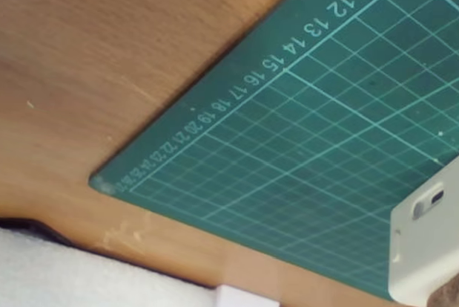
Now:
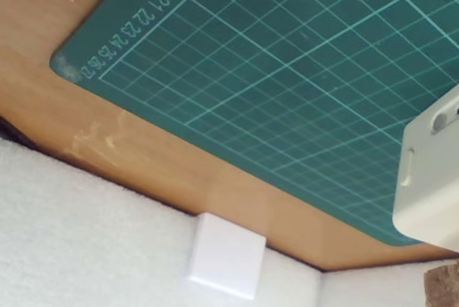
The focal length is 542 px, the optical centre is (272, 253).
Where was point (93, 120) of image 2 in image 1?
[123, 219]
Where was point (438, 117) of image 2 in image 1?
[417, 205]
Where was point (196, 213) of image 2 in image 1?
[214, 286]
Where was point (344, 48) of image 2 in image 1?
[333, 159]
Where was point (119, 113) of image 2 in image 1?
[145, 213]
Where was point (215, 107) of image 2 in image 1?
[228, 205]
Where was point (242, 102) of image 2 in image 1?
[252, 200]
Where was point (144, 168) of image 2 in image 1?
[167, 253]
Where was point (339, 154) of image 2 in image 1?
[338, 233]
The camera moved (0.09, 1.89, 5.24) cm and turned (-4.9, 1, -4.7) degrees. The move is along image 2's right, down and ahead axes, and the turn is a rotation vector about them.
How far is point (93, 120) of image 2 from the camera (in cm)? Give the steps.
Same point in image 1: (123, 219)
Lens distortion: small
Corrected for the turn = (123, 219) rotated by (4.9, -1, 4.7) degrees = (116, 159)
Disparity in y = 159 - 120 = 39 px
Pixels from centre = 159 - 253 = -94 px
Depth = (focal length * move down - pixels from centre * move ahead) / disparity = (542 * 1.89 - (-94) * 5.24) / 39 = (1024.38 - (-492.56)) / 39 = 1516.94 / 39 = 38.9 cm
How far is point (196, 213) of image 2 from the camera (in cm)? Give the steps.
Same point in image 1: (214, 286)
Lens distortion: small
Corrected for the turn = (214, 286) rotated by (4.9, -1, 4.7) degrees = (204, 234)
Disparity in y = 234 - 213 = 21 px
Pixels from centre = 234 - 253 = -19 px
Depth = (focal length * move down - pixels from centre * move ahead) / disparity = (542 * 1.89 - (-19) * 5.24) / 21 = (1024.38 - (-99.56)) / 21 = 1123.94 / 21 = 53.5 cm
